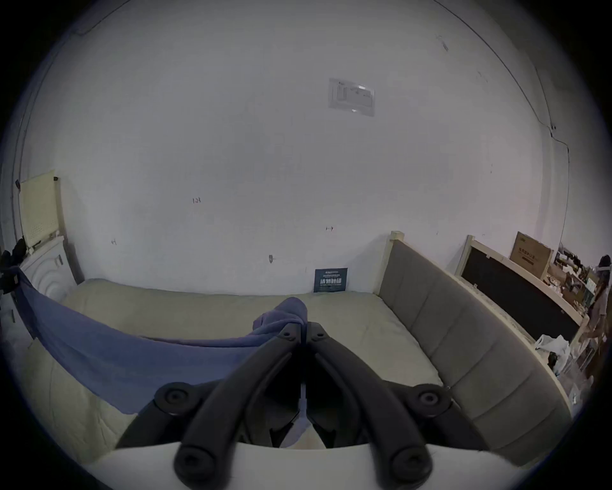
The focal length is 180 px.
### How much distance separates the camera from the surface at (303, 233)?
83cm

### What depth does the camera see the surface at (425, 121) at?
69cm

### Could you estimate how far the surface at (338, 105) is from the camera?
63cm

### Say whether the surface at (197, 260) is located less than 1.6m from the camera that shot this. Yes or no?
yes

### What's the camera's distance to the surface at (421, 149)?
75cm

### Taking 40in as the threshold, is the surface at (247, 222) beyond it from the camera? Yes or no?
no

